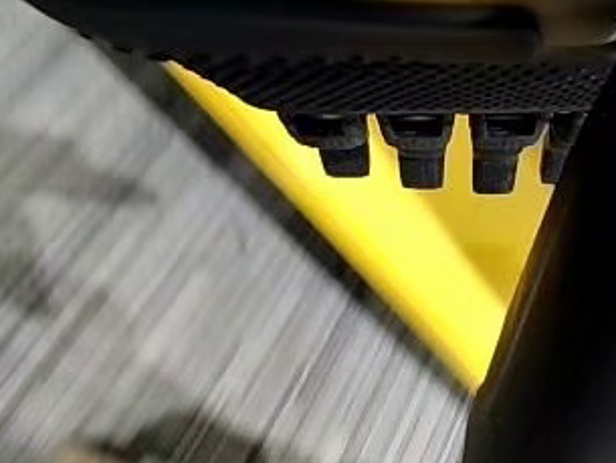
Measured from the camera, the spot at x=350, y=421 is 94 centimetres away.
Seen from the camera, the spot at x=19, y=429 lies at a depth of 68 centimetres.
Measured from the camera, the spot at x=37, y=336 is 69 centimetres away.
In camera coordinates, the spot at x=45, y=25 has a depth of 67 centimetres.
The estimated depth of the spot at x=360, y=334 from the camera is 94 centimetres.
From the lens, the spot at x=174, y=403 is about 77 centimetres away.
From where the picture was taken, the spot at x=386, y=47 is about 7 centimetres away.
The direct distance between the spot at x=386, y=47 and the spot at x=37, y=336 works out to 68 centimetres.
